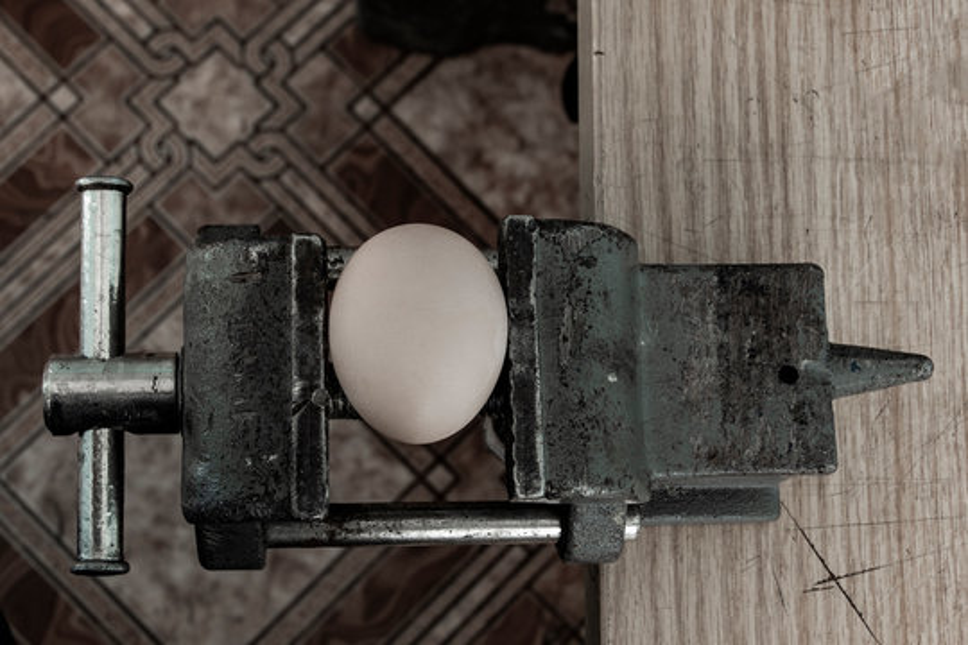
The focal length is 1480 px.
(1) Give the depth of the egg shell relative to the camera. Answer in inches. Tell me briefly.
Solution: Its depth is about 14.5 inches.
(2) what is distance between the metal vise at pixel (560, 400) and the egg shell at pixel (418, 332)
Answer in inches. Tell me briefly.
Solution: I get 1.9 inches.
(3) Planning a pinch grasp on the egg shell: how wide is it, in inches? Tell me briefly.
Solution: Something like 1.7 inches.
